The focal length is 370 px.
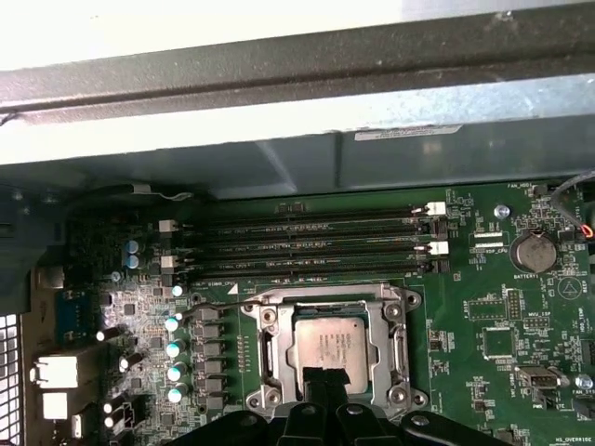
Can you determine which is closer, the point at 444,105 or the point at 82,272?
the point at 444,105

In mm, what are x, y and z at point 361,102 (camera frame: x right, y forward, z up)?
(11, 65, 22)

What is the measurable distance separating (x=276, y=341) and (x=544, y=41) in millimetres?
183

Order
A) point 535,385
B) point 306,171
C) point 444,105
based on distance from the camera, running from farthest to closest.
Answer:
point 535,385 → point 306,171 → point 444,105

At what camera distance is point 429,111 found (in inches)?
2.53

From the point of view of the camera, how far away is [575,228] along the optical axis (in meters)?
0.200

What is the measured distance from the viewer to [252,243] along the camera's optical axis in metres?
0.217

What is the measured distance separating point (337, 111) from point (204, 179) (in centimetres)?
13.2

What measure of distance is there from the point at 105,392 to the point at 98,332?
0.037 meters

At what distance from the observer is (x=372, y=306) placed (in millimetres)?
203

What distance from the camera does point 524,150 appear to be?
14.0 cm

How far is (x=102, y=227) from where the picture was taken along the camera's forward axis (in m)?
0.228

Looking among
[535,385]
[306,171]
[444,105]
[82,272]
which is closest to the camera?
[444,105]

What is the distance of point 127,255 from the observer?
0.224 m

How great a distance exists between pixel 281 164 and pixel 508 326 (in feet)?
0.517

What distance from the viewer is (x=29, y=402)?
194mm

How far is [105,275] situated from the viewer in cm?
22.7

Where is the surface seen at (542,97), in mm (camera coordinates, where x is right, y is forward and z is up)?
(42, 63, 23)

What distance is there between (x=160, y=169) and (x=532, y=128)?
0.139 meters

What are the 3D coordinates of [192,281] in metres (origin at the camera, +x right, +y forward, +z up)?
(-0.063, 0.220, -0.032)

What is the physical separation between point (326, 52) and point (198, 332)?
0.626 feet

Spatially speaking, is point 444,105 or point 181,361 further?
point 181,361
